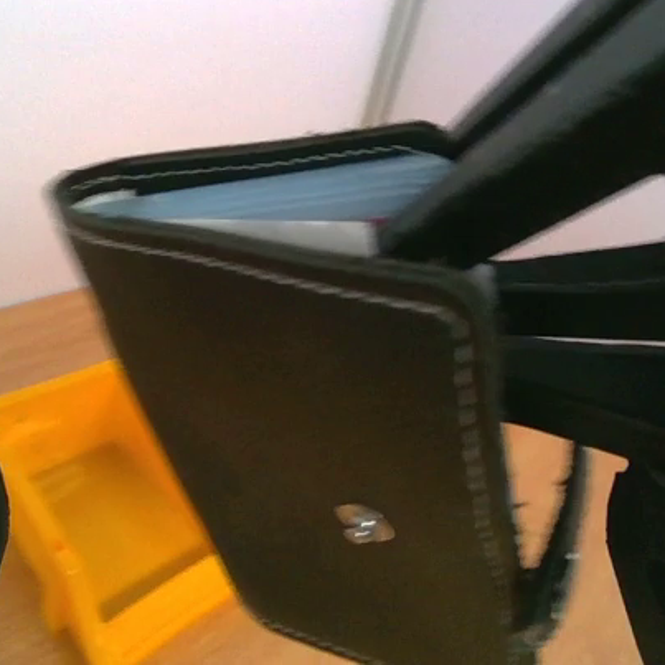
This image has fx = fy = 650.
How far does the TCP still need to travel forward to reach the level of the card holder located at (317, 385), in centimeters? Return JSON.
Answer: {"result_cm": 0.8}
